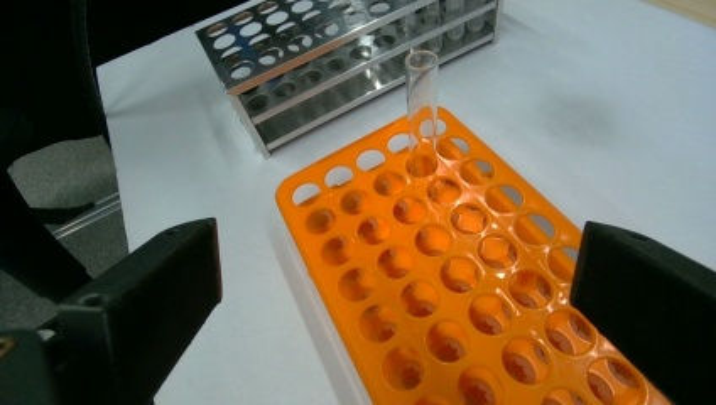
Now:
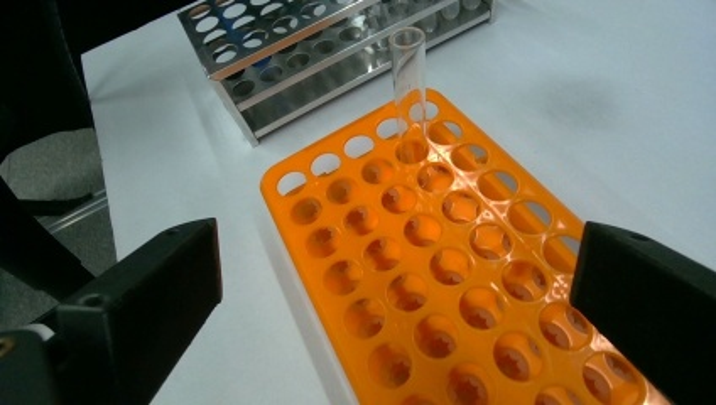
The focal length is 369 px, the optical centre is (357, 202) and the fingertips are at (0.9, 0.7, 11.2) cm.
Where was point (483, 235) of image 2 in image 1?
[489, 246]
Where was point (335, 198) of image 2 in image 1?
[347, 209]
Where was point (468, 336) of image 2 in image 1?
[478, 341]
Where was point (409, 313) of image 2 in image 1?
[421, 318]
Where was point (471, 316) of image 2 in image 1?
[479, 323]
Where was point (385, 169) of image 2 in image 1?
[396, 182]
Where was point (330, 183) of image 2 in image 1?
[343, 194]
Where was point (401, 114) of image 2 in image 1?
[412, 129]
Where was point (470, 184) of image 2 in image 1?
[477, 197]
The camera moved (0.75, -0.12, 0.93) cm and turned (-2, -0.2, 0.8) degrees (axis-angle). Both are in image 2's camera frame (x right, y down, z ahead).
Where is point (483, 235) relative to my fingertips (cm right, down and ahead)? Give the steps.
In image 1: (489, 246)
Lens distortion: small
Corrected for the turn = (489, 246) rotated by (2, 0.2, -0.8) degrees = (491, 231)
Disparity in x = 491 - 483 = 8 px, too small to triangulate
Depth by eye ≈ 17.4 cm
Right of the camera = (x - centre x) * depth / focal length = (483 - 357) * 17.4 / 369 = 5.9 cm
Down from the camera = (y - centre y) * depth / focal length = (235 - 202) * 17.4 / 369 = 1.6 cm
From the fingertips = (right, down, depth) - fingertips = (5.9, 1.6, 17.4) - (0.9, 0.7, 11.2) = (5.0, 0.9, 6.2) cm
Between the fingers? no
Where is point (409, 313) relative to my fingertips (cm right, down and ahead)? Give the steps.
In image 1: (421, 318)
Lens distortion: small
Corrected for the turn = (421, 318) rotated by (2, 0.2, -0.8) degrees = (423, 303)
Disparity in x = 423 - 409 = 14 px
Pixels from centre = 423 - 357 = 66 px
Depth = (focal length * move right - pixels from centre * move ahead) / disparity = (369 * 0.75 - 66 * 0.93) / 14 = (276.75 - 61.38) / 14 = 215.37 / 14 = 15.4 cm
Right of the camera = (x - centre x) * depth / focal length = (409 - 357) * 15.4 / 369 = 2.2 cm
Down from the camera = (y - centre y) * depth / focal length = (313 - 202) * 15.4 / 369 = 4.6 cm
From the fingertips = (right, down, depth) - fingertips = (2.2, 4.6, 15.4) - (0.9, 0.7, 11.2) = (1.3, 3.9, 4.2) cm
Between the fingers? no
